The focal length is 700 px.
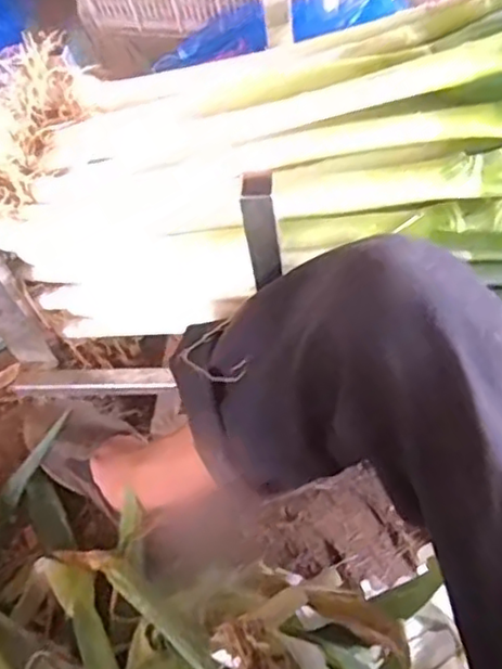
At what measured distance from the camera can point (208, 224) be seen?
640 millimetres

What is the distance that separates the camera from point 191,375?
0.61 metres

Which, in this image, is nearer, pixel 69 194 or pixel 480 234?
pixel 480 234

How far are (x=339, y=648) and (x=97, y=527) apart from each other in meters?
0.32

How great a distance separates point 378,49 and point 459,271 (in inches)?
10.72

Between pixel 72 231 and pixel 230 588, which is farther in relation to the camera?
pixel 230 588

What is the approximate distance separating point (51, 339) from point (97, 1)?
34.56 inches

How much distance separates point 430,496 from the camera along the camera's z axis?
0.44 metres

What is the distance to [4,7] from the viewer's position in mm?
1288

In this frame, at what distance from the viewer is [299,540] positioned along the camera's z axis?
0.80 m

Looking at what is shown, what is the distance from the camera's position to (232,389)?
59.0cm

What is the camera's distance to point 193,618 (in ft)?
2.15

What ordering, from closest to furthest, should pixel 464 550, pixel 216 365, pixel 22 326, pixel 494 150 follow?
pixel 464 550 → pixel 494 150 → pixel 216 365 → pixel 22 326

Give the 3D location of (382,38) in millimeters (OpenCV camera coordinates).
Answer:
(118, -267, 601)

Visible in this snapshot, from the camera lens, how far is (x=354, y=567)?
0.77 m

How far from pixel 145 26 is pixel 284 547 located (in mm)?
1018

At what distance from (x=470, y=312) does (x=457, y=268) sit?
0.114 feet

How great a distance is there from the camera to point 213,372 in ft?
1.98

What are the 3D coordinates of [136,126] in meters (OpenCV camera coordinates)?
(-0.107, -0.194, 0.645)

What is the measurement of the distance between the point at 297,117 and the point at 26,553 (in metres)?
0.59

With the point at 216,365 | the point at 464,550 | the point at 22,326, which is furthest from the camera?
the point at 22,326

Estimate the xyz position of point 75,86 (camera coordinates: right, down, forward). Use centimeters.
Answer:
(-18.5, -26.2, 73.1)

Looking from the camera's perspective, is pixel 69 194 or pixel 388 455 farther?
pixel 69 194
